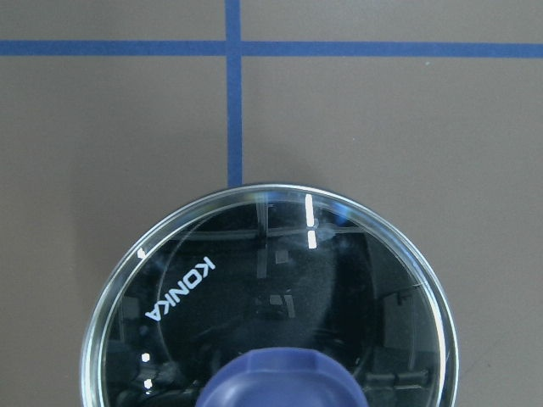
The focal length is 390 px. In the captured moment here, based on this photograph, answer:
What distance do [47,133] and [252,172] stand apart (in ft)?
0.45

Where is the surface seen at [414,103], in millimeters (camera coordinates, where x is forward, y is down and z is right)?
(272, -71, 99)

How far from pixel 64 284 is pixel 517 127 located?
33.1 cm

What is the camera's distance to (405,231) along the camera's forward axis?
0.905ft

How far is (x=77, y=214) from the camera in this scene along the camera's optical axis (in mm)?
264

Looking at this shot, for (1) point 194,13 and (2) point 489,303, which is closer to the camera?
(1) point 194,13

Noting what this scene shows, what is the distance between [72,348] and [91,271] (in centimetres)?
5.5

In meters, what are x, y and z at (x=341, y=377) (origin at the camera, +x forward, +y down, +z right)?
(0.156, 0.069, 0.028)

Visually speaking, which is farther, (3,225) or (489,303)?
(489,303)

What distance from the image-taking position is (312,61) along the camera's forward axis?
267 millimetres

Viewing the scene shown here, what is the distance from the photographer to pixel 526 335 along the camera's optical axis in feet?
0.93

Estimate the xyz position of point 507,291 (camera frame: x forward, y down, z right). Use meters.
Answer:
(0.282, 0.062, 0.170)

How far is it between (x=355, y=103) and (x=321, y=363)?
177 mm

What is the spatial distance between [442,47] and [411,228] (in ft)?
0.42

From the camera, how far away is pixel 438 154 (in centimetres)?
27.4

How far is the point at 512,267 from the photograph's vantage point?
0.923 feet

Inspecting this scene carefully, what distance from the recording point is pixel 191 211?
0.21 metres

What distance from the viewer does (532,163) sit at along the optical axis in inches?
10.95

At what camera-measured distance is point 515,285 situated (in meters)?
0.28

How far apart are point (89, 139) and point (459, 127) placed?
9.93 inches
